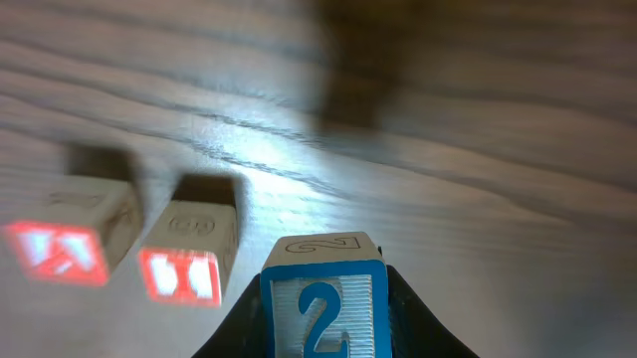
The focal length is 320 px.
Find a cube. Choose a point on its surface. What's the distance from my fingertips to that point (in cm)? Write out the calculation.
Where the fingertips would meet: pixel (314, 296), depth ~ 9.5 cm
Cube: pixel (189, 247), depth ~ 12.2 cm
Ahead = object depth - fingertip depth = 12.2 - 9.5 = 2.7 cm
Right of the fingertips ~ -4.8 cm
Down from the fingertips ~ -0.8 cm
Distance = sqrt(ahead**2 + right**2 + down**2) = sqrt(2.7**2 + (-4.8)**2 + (-0.8)**2) = 5.6 cm
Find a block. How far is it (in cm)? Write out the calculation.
Pixel: (323, 273)
Opposite edges: (262, 300), (387, 294)
Size in pixels = sqrt((387 - 262)**2 + (300 - 294)**2) = 125 px
Actual size ~ 2.9 cm
Depth = focal length * actual size / size in pixels = 320 * 2.9 / 125 = 7.4 cm
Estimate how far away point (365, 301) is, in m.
0.077
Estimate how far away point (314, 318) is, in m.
0.077
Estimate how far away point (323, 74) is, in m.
0.111
